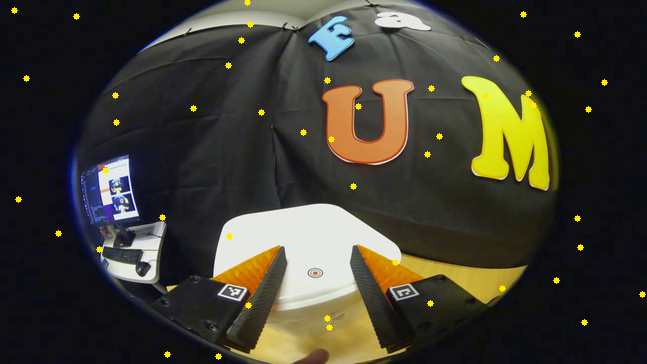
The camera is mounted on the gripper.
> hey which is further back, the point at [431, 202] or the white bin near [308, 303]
the point at [431, 202]
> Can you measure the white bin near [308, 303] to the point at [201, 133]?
~717 mm
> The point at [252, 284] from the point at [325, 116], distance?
~568 mm
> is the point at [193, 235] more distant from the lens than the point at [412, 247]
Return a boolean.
true
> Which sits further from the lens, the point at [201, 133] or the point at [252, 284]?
the point at [201, 133]
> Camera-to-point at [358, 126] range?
~457 mm
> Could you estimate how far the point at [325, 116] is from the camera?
~522 mm
